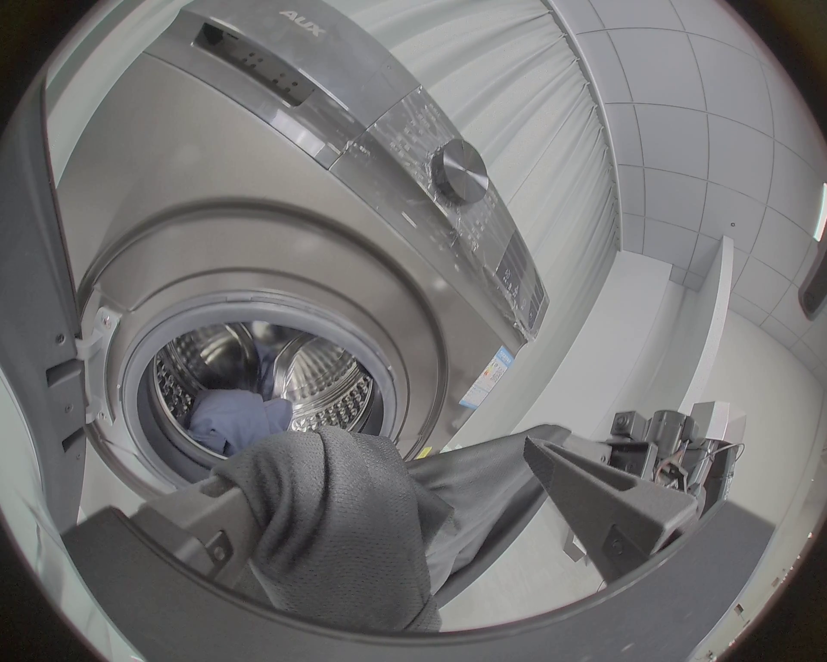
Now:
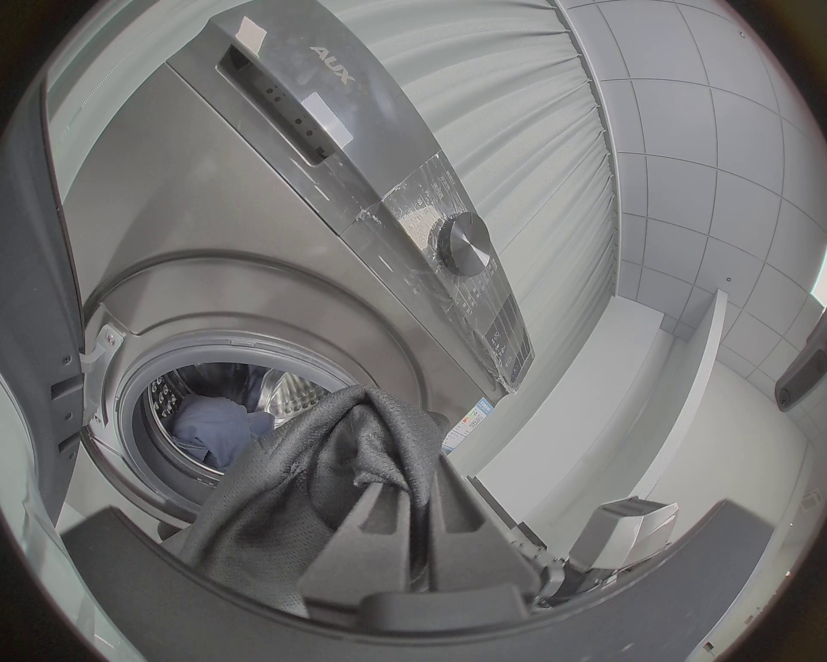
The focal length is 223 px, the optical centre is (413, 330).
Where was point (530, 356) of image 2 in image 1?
[545, 301]
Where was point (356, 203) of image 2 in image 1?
[342, 136]
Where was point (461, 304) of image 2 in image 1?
[466, 236]
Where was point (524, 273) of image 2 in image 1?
[526, 232]
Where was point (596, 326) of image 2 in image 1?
[605, 283]
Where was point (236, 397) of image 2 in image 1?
[250, 387]
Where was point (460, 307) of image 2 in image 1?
[465, 240]
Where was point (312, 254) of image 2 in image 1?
[303, 192]
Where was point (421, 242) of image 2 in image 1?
[413, 169]
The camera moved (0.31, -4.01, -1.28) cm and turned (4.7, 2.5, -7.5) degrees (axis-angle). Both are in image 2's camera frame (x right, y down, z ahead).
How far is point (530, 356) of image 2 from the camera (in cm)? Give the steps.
Match in image 1: (545, 301)
Lens distortion: too large to triangulate
Estimated depth ≈ 37.3 cm
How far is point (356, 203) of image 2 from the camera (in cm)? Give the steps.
Match in image 1: (342, 136)
Lens distortion: too large to triangulate
Estimated depth ≈ 14.4 cm
